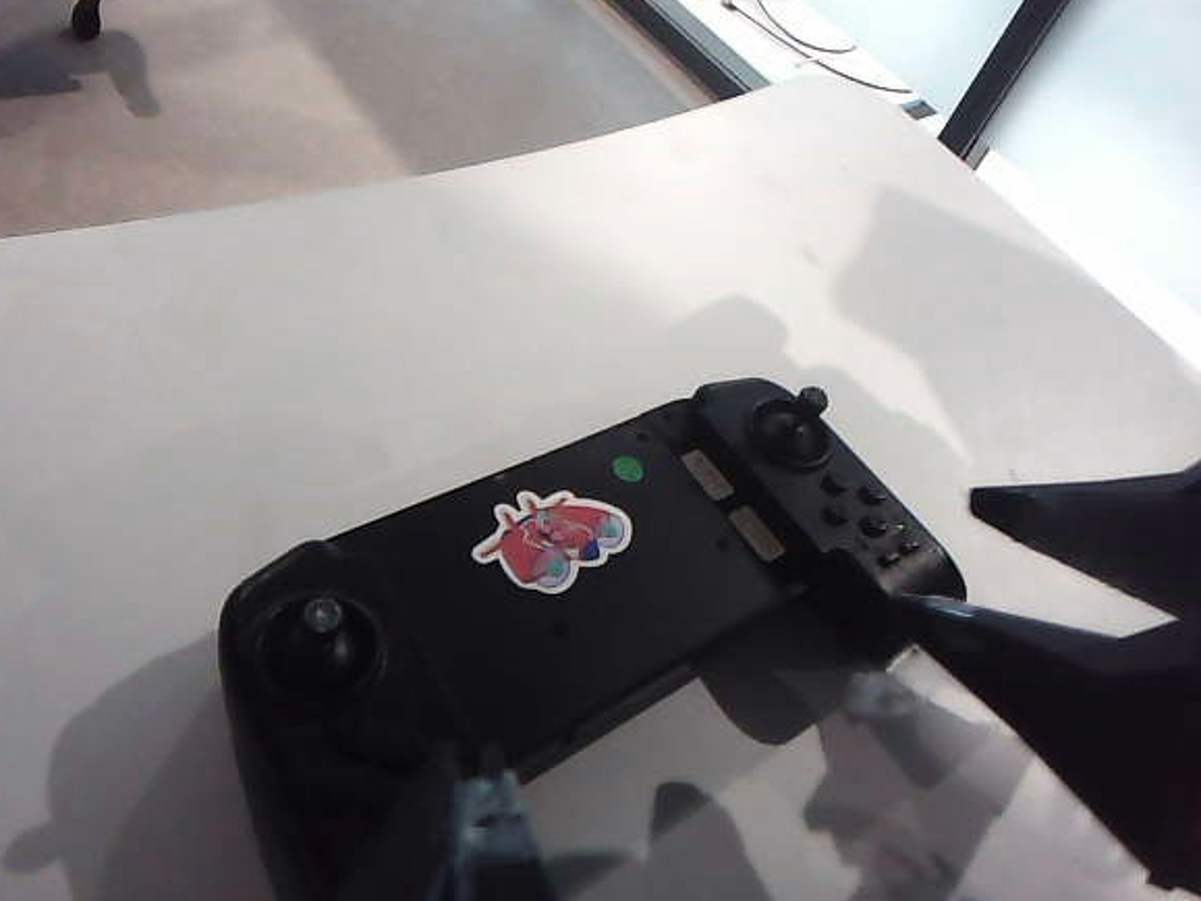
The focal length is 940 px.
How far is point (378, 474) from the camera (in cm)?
32.7
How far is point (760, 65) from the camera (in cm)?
197.7
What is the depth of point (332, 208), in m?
0.407
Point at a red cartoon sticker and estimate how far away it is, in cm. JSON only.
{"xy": [559, 536], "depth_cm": 29.4}
